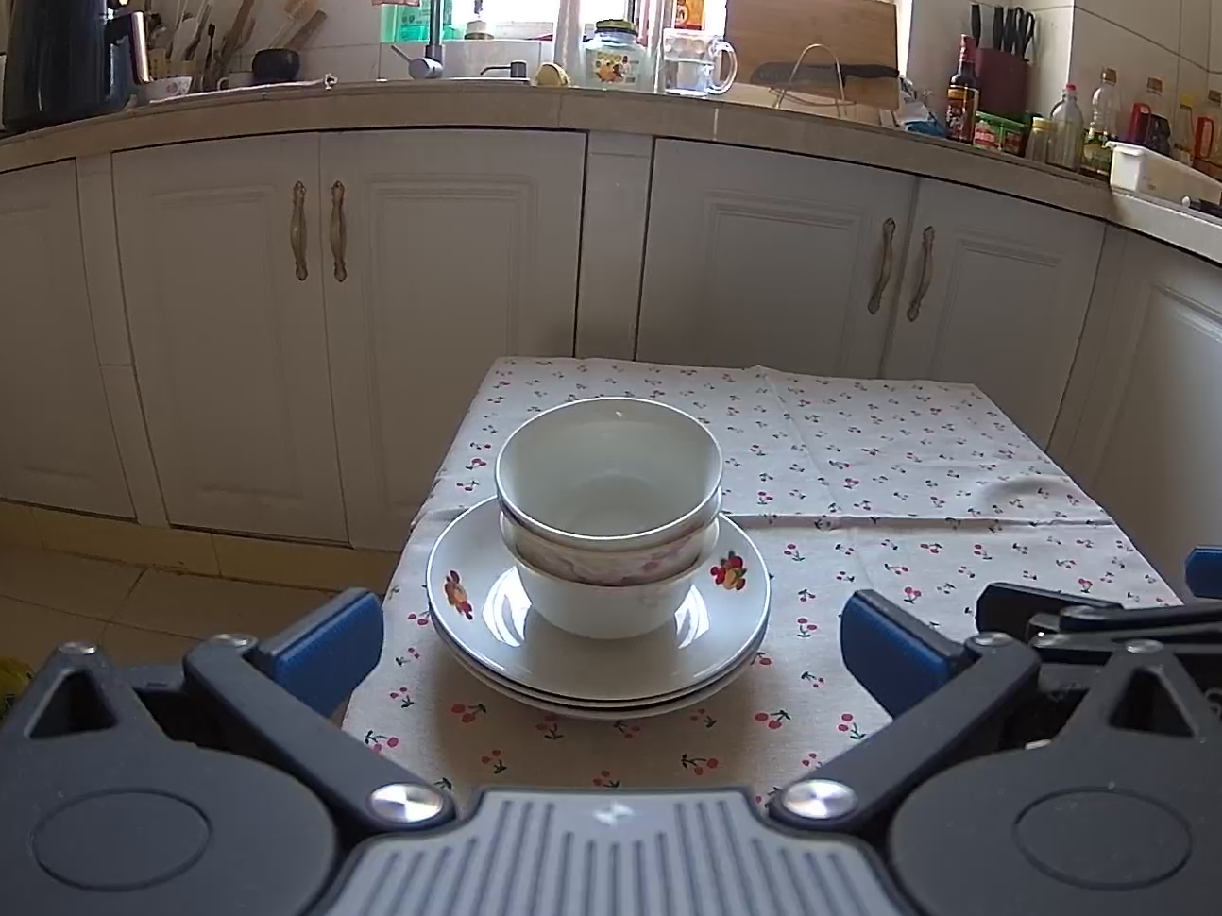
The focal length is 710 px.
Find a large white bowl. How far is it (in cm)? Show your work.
Pixel: (612, 470)
Edge pixels: (495, 474), (721, 474)
Apparent span = 721 - 495 = 226 px
True span ~ 11.0 cm
Depth = focal length * true span / apparent span = 710 * 11.0 / 226 = 34.6 cm
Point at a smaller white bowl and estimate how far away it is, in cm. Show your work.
Pixel: (591, 611)
Edge pixels: (526, 594), (678, 607)
Apparent span = sqrt((678 - 526)**2 + (607 - 594)**2) = 153 px
True span ~ 7.6 cm
Depth = focal length * true span / apparent span = 710 * 7.6 / 153 = 35.3 cm
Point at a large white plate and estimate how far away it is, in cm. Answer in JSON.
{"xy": [481, 606], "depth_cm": 38.6}
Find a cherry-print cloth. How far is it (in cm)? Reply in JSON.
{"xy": [911, 492], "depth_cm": 55.1}
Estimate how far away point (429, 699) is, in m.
0.334
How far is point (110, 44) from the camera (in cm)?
82.8
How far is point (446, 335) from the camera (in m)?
0.997
